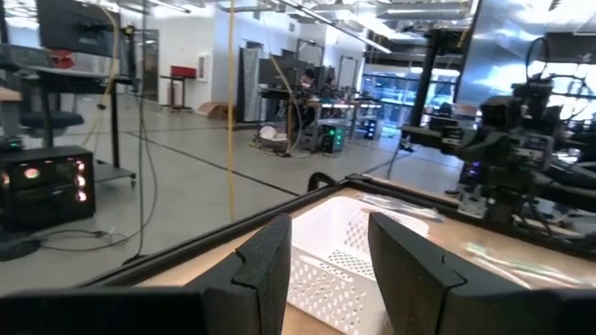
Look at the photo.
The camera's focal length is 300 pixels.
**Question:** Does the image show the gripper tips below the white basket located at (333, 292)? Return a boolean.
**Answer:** false

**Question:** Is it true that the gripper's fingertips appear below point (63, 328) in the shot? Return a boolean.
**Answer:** false

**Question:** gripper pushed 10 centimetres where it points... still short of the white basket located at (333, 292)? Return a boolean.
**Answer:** true

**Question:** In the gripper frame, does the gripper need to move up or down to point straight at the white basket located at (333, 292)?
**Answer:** down

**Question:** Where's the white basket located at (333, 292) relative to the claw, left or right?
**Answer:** right

